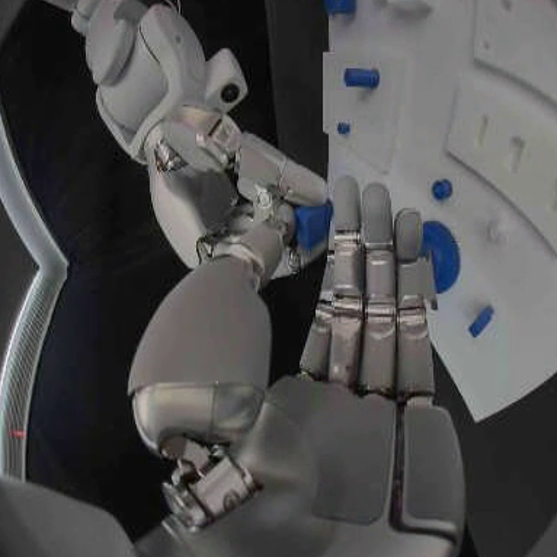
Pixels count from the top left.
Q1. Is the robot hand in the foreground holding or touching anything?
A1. Its fingers are stretched out next to a blue object and the white board, but it isn't clear whether it is touching or gripping either one.

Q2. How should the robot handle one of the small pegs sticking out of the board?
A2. Pinch it gently between the thumb and a fingertip, and keep the other fingers clear of the neighbouring parts.

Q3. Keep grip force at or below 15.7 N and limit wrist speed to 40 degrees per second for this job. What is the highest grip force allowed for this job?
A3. The highest grip force allowed is 15.7 N.

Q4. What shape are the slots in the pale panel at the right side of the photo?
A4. They are narrow and elongated.

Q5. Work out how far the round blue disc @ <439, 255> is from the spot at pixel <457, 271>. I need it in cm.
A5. Approx. 2.1 cm.

